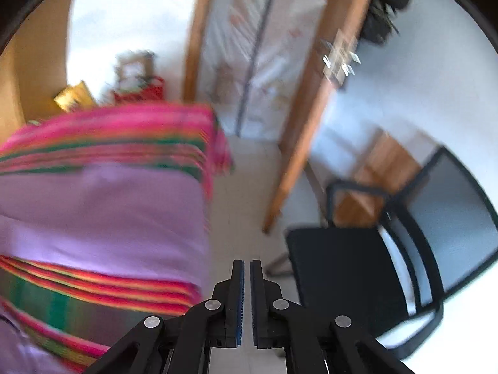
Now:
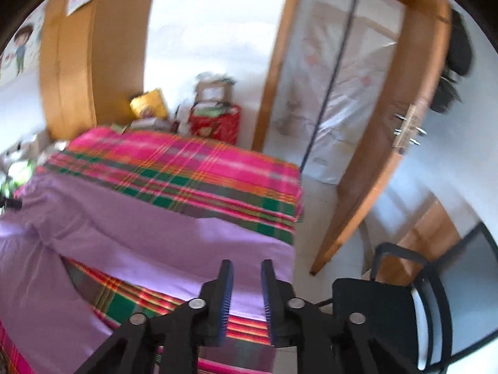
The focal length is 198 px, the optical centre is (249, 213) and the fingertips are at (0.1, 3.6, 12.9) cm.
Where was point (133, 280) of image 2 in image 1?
[22, 254]
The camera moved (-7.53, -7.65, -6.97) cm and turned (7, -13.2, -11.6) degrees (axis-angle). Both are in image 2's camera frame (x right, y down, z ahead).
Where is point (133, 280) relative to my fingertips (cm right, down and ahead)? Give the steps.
Same point in image 1: (22, 254)
Lens distortion: too large to triangulate
Depth by eye ≈ 21.8 cm
Right of the camera ≈ -15.3 cm
Down from the camera ≈ 8.7 cm
From the fingertips = (right, down, depth) − fingertips = (-15.3, 8.7, 21.8) − (0.1, 3.6, 12.9) = (-15.4, 5.1, 8.9) cm
Would the fingertips close on that exact spot? no
